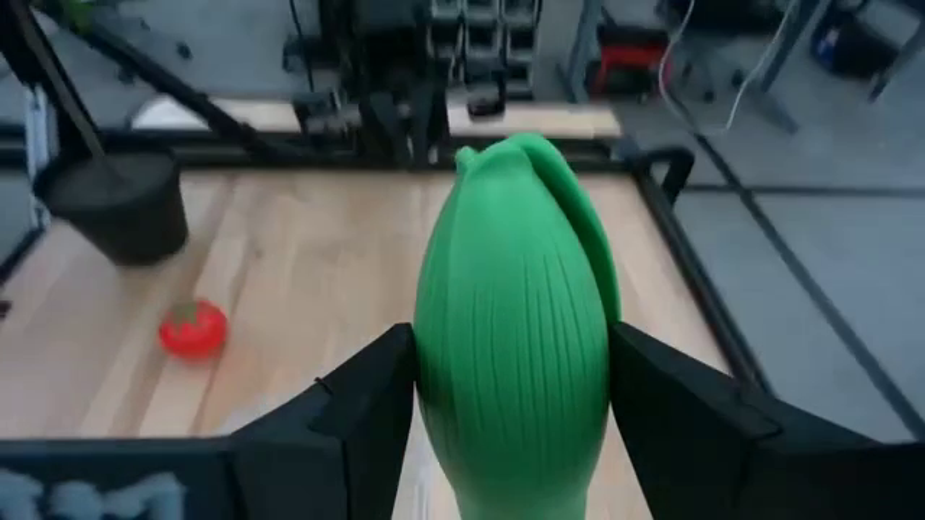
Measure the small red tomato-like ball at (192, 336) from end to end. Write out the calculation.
Physical size: about 5.0 cm
Endpoints: (192, 301), (192, 358)
Size in the image = 358 - 301 = 57 px
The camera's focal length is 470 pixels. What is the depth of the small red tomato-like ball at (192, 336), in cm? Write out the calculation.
Distance = focal length * physical size / size in the image = 470 * 5.0 / 57 = 41.2 cm
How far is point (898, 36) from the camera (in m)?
2.916
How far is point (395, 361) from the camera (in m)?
0.083
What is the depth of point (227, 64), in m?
2.335
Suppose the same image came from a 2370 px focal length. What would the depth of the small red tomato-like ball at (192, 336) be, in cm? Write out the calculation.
Distance = focal length * physical size / size in the image = 2370 * 5.0 / 57 = 207.9 cm
